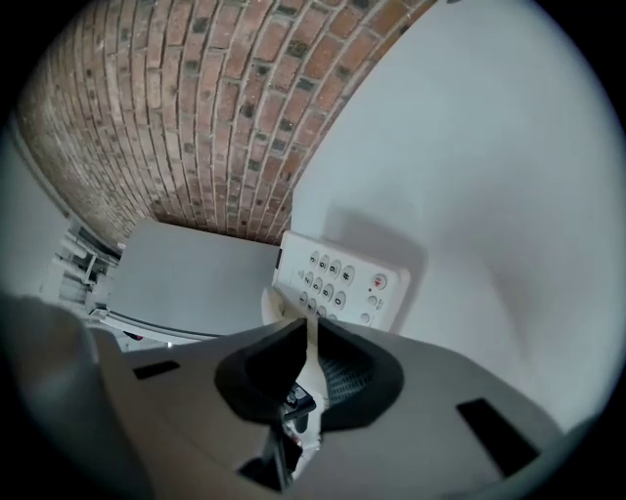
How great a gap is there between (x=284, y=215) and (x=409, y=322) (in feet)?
2.174

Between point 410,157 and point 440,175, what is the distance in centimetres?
4.7

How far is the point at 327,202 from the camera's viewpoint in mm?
296

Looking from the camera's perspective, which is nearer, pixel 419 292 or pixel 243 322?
pixel 419 292

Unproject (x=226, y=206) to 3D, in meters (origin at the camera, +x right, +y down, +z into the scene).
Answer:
(-0.397, -0.192, 0.607)

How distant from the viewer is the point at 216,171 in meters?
0.439

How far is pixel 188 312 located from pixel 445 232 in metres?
0.804

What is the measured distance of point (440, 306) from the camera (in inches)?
3.61

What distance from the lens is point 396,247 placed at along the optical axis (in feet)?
0.469

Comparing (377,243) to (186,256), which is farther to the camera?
(186,256)

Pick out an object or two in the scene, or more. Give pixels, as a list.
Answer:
- thin white cord (311,328)

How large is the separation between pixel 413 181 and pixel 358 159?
0.405 feet

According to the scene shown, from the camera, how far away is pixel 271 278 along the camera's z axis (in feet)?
2.417

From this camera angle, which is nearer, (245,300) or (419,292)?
(419,292)

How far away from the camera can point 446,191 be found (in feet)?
0.325

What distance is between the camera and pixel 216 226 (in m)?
0.735

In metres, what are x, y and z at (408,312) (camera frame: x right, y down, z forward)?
(0.087, 0.059, 0.116)

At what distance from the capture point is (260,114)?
0.980ft
